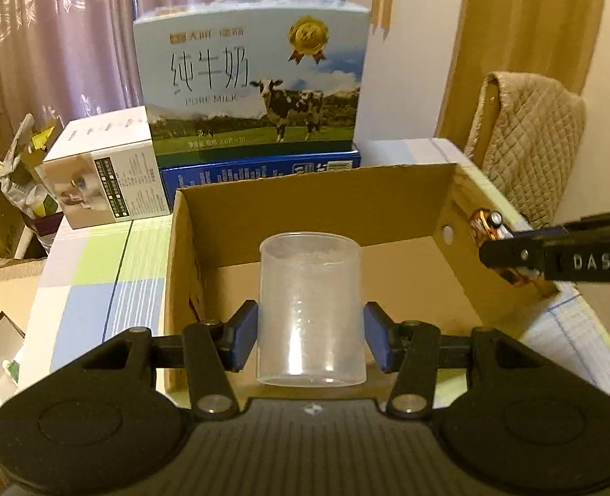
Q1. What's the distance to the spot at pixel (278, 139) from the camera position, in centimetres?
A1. around 41.8 centimetres

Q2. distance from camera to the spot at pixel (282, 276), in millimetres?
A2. around 151 millimetres

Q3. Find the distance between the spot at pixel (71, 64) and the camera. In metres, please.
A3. around 1.014 metres

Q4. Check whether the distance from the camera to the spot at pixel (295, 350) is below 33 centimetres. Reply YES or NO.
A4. YES

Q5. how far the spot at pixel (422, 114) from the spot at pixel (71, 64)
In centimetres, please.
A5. around 142.2 centimetres

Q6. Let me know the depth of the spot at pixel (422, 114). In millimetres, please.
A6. around 735 millimetres

